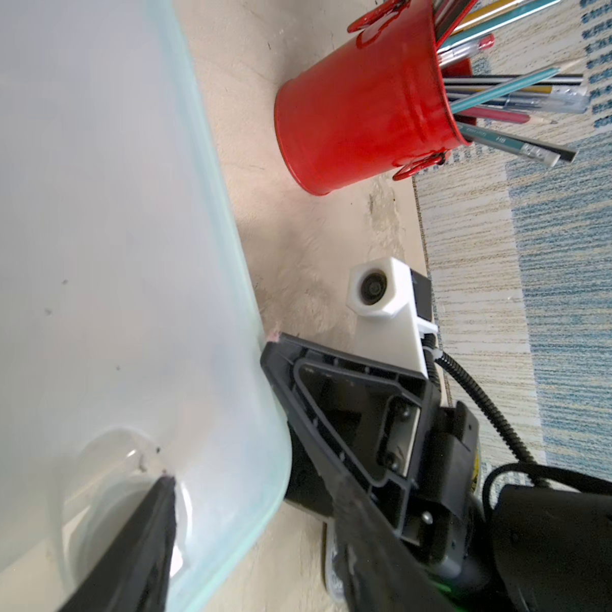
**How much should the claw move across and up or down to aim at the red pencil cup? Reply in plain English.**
Go 6.9 cm to the right and 8.5 cm up.

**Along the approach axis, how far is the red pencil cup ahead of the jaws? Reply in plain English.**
Roughly 18.6 cm.

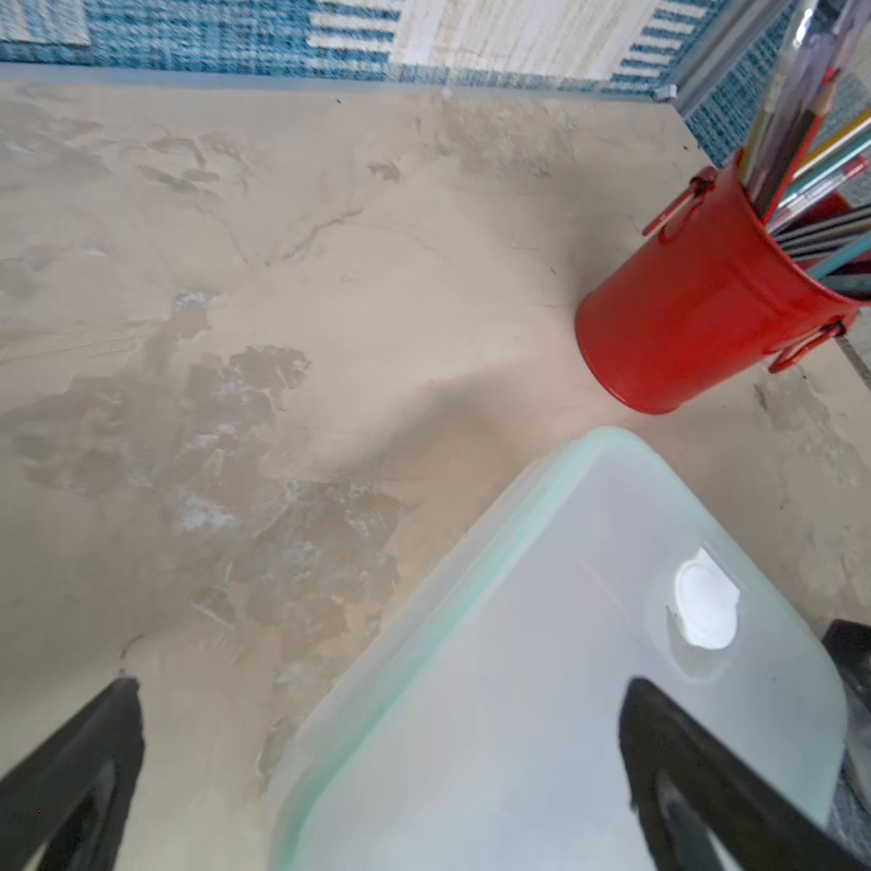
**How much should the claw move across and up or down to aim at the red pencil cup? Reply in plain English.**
Go 16.8 cm to the right and 2.6 cm up.

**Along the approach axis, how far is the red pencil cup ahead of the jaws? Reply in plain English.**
Roughly 18.8 cm.

